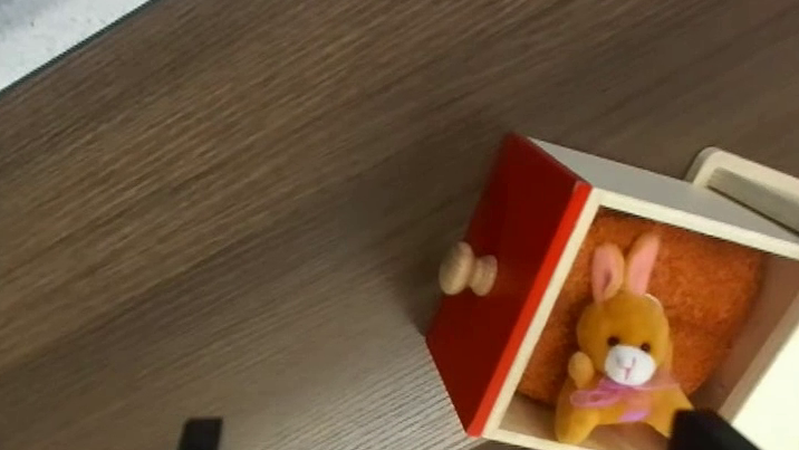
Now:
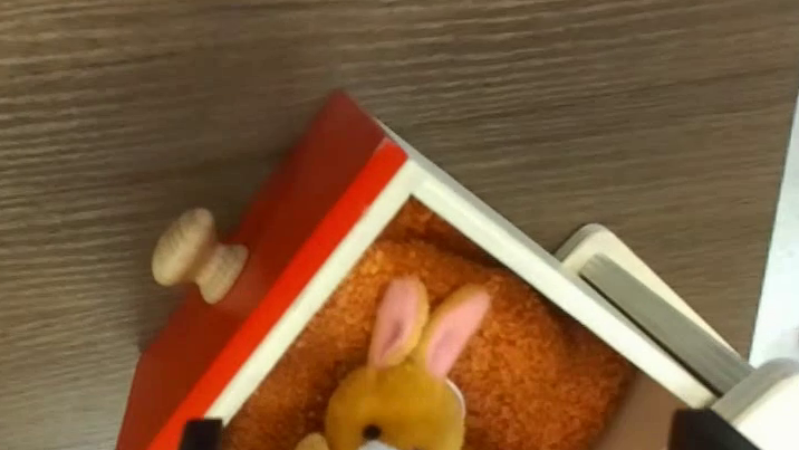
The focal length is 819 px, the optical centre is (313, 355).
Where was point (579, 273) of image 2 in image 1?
[708, 186]
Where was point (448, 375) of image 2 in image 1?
[646, 291]
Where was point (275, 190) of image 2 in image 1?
[491, 211]
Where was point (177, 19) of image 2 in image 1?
[399, 129]
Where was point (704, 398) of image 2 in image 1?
out of view
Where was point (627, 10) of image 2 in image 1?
[687, 6]
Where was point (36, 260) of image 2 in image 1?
[348, 302]
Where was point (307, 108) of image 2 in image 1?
[491, 150]
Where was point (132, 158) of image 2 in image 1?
[391, 220]
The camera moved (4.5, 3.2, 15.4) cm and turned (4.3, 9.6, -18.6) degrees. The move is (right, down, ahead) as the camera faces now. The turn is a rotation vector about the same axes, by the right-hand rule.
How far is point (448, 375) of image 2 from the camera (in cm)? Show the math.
Match in image 1: (646, 291)
Lens distortion: small
Without the rotation = (646, 291) rotated by (-4.3, -9.6, 18.6) degrees = (491, 436)
Disparity in y = 436 − 375 = 61 px
Pixels from centre = 436 − 355 = 81 px
Depth = (focal length × move down − pixels from centre × move ahead) / disparity = (819 × 3.2 − 81 × 15.4) / 61 = (2620.8 − 1247.4) / 61 = 1373.4 / 61 = 22.5 cm
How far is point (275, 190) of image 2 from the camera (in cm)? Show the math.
Match in image 1: (491, 211)
Lens distortion: small
Without the rotation = (491, 211) rotated by (-4.3, -9.6, 18.6) degrees = (378, 316)
Disparity in y = 316 − 190 = 126 px
Pixels from centre = 316 − 355 = -39 px
Depth = (focal length × move down − pixels from centre × move ahead) / disparity = (819 × 3.2 − (-39) × 15.4) / 126 = (2620.8 − (-600.6)) / 126 = 3221.4 / 126 = 25.6 cm
